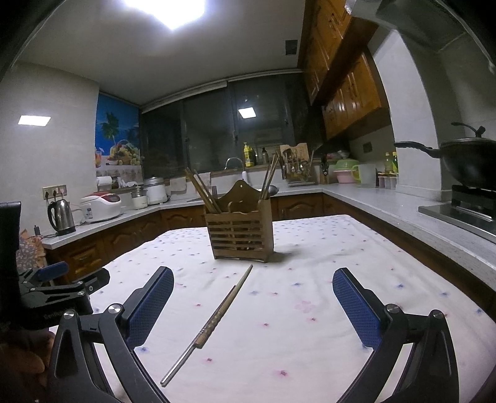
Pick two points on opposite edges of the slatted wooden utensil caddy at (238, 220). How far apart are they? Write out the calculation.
True size: about 18.7 cm
Endpoints: (236, 182), (241, 258)
Size in the image = sqrt((241 - 236)^2 + (258 - 182)^2) = 76 px
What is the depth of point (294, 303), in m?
0.255
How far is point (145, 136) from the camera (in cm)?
224.9
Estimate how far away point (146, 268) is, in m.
0.421
